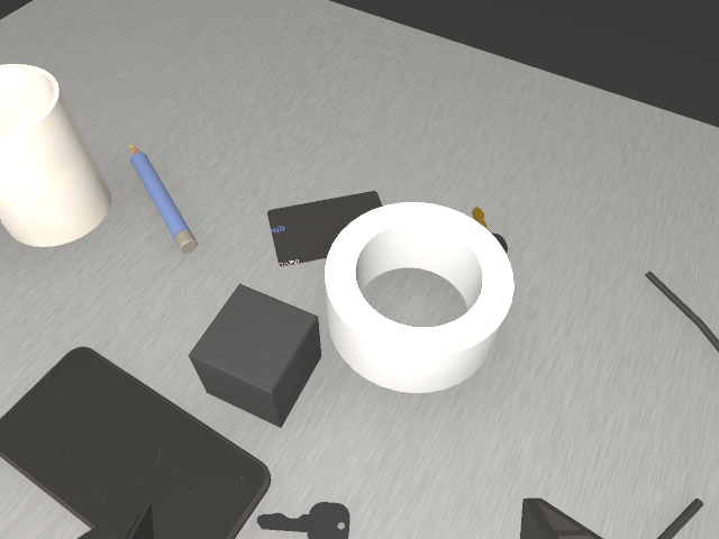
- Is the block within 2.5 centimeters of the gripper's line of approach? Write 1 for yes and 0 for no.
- 0
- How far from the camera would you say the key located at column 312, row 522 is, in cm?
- 30.4 centimeters
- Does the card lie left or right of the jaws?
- left
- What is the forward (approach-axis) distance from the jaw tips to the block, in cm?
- 16.2 centimeters
